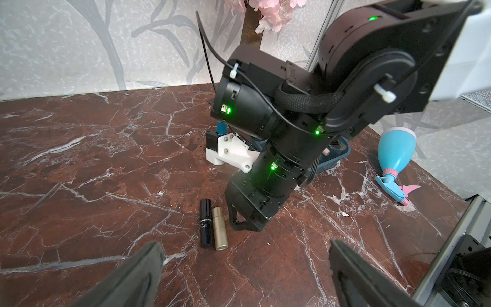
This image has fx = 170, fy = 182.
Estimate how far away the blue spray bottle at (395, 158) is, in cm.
47.6
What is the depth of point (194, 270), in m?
0.262
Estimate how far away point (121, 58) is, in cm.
48.6
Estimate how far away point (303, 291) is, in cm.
27.1
